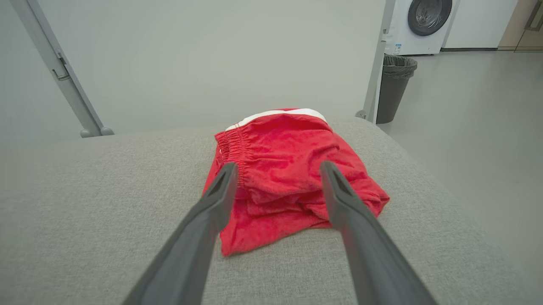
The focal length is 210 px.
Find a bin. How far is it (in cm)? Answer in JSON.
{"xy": [394, 90], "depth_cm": 96.7}
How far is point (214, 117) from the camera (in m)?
0.704
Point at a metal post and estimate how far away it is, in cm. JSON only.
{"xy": [59, 72], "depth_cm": 59.0}
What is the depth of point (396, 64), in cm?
102.9
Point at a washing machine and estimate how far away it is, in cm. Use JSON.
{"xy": [424, 23], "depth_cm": 194.1}
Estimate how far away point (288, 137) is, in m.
0.238
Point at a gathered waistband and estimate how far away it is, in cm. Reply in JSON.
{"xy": [230, 145], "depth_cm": 22.1}
